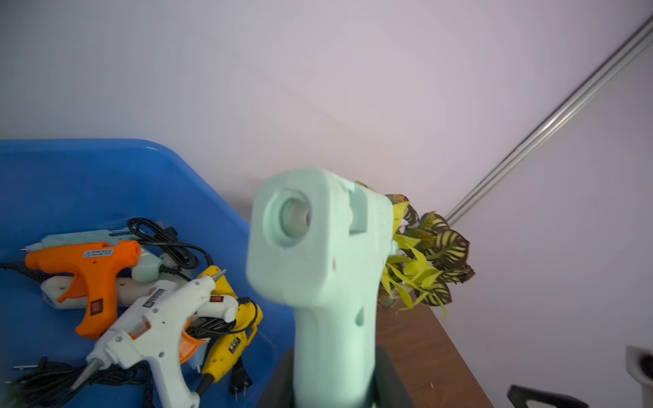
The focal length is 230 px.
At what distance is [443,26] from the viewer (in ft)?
1.251

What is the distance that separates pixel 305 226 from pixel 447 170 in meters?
0.701

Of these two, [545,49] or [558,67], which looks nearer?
[545,49]

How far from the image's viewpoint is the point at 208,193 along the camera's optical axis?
0.339 meters

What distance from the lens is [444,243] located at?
365 mm

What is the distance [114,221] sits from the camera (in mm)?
353

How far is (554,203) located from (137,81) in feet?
2.993

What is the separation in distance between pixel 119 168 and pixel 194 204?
0.104 metres

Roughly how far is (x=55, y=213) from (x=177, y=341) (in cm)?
23.3

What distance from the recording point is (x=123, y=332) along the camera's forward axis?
0.206m

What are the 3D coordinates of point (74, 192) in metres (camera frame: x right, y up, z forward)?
(-0.323, 0.035, 0.292)

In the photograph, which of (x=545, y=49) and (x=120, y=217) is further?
(x=545, y=49)

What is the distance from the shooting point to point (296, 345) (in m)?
0.068

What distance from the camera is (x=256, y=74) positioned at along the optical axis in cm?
34.0

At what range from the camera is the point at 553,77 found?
546 mm

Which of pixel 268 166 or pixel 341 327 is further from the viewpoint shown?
pixel 268 166

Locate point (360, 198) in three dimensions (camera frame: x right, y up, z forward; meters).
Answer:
(0.009, 0.006, 0.064)

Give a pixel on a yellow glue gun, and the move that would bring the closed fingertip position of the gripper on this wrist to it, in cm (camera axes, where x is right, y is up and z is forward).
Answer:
(230, 339), offset (-12.5, -9.2, 20.0)
